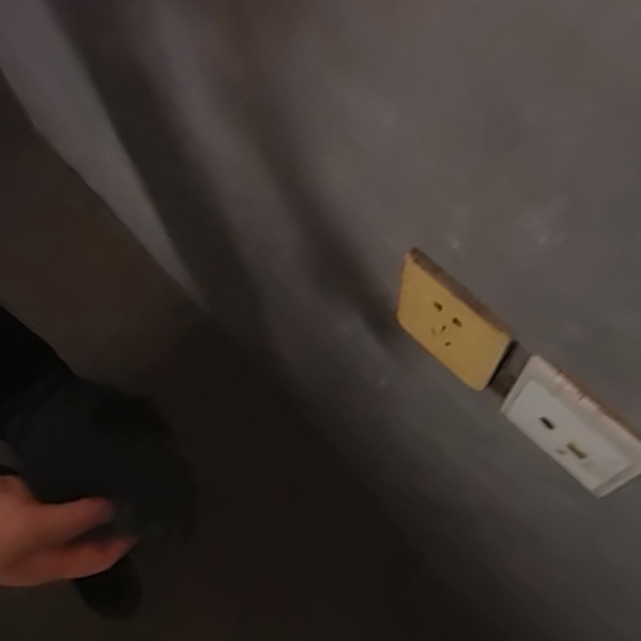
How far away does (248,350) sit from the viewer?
115.1cm

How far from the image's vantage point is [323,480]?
1164mm

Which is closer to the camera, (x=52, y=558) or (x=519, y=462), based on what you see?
(x=52, y=558)

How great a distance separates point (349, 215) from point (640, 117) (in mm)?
246

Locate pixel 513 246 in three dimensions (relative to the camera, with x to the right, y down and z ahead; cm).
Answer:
(9.8, -3.8, 29.6)

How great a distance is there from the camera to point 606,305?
267mm

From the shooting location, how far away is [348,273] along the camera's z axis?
1.605 feet

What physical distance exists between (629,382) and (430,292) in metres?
0.131

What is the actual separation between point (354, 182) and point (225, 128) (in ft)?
0.603

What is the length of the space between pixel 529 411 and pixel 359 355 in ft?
0.876

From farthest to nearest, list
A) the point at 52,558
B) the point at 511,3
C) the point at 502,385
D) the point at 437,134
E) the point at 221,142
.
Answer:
1. the point at 221,142
2. the point at 502,385
3. the point at 52,558
4. the point at 437,134
5. the point at 511,3

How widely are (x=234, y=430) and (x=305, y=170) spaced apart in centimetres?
83.8

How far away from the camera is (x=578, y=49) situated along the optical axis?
0.198 metres

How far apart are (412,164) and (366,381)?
1.212 feet

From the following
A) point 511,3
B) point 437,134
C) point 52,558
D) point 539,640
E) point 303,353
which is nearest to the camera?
point 511,3

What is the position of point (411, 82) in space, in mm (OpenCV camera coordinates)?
(44, -115, 281)

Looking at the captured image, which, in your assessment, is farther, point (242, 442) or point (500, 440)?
point (242, 442)

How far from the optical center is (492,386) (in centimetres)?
41.4

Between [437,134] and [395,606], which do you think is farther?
[395,606]

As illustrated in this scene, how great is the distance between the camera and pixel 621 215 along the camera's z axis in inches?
8.98

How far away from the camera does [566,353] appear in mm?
317

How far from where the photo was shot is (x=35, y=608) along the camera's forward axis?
1315mm

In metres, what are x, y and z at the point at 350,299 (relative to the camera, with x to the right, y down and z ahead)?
(0.027, -0.019, 0.525)
